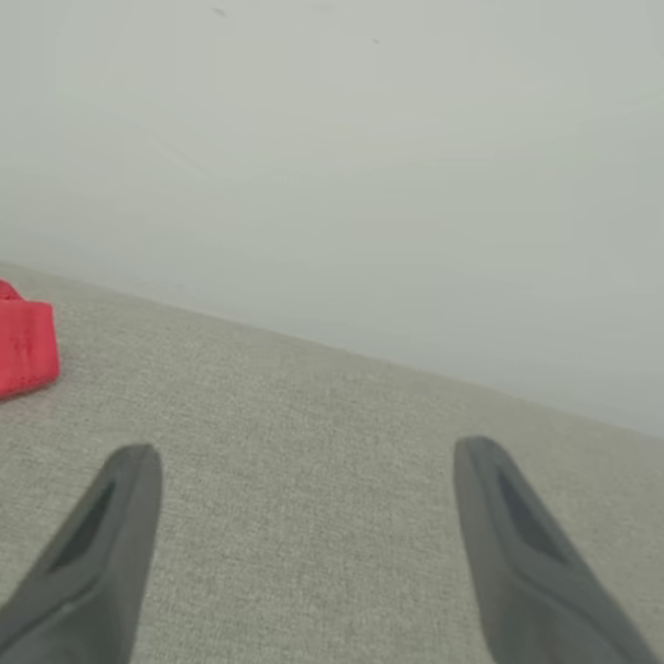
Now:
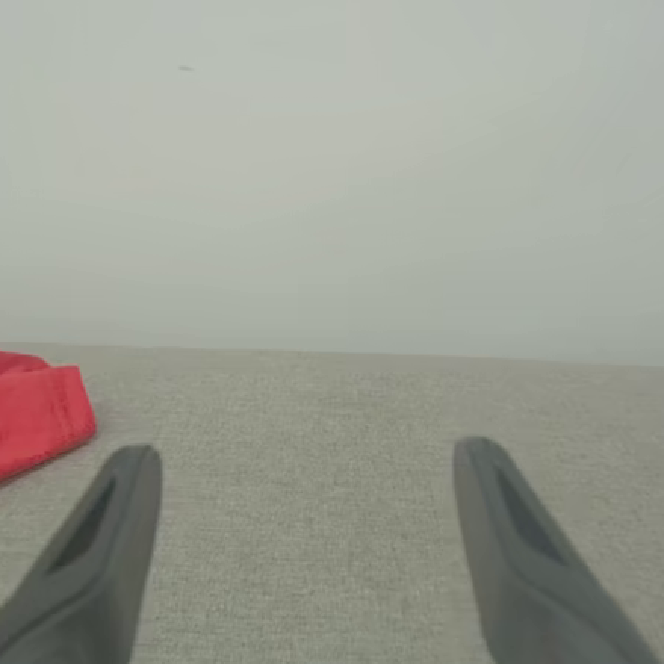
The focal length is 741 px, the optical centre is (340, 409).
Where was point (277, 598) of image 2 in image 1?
[222, 599]
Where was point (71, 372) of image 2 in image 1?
[43, 310]
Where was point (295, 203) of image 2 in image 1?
[300, 179]
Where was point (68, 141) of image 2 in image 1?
[80, 58]
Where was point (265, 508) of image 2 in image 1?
[222, 499]
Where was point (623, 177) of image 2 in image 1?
[624, 233]
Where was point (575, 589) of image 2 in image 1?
on the gripper
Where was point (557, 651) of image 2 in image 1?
on the gripper
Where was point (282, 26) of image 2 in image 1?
out of view
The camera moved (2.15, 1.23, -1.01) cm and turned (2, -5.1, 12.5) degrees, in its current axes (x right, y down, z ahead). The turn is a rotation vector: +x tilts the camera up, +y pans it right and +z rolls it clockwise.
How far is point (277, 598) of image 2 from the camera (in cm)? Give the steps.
Same point in image 1: (222, 599)
Lens distortion: small
Corrected for the turn = (222, 599) rotated by (-2, 5.1, -12.5) degrees = (334, 639)
Parallax in x = 334 - 277 = 57 px
Pixels from centre = 334 - 340 = -6 px
Depth = (focal length · move right - pixels from centre · move ahead) / parallax = (741 · 2.15 - (-6) · (-1.01)) / 57 = (1593.15 - 6.06) / 57 = 1587.09 / 57 = 27.8 cm
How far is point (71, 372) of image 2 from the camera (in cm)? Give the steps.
Same point in image 1: (43, 310)
Lens distortion: small
Corrected for the turn = (43, 310) rotated by (-2, 5.1, -12.5) degrees = (106, 396)
Parallax in x = 106 - 71 = 35 px
Pixels from centre = 106 - 340 = -234 px
Depth = (focal length · move right - pixels from centre · move ahead) / parallax = (741 · 2.15 - (-234) · (-1.01)) / 35 = (1593.15 - 236.34) / 35 = 1356.81 / 35 = 38.8 cm
